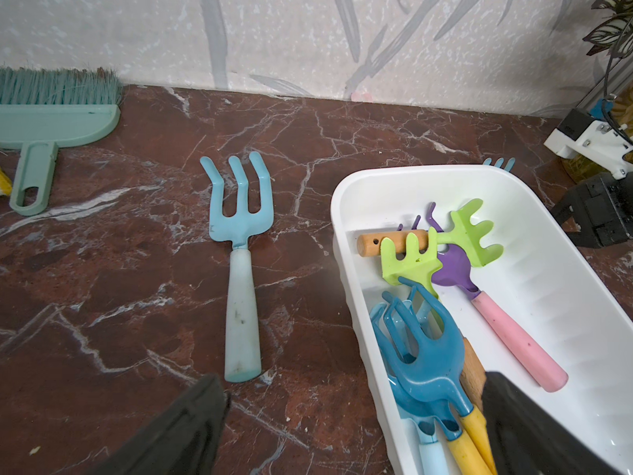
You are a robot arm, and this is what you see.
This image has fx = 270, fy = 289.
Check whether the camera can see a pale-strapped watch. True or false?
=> false
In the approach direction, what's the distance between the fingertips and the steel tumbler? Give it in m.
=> The camera can't see the steel tumbler from here.
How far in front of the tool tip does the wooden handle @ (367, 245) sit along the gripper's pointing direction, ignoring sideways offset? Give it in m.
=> ~0.171 meters
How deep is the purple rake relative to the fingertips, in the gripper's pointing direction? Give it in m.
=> ~0.187 meters
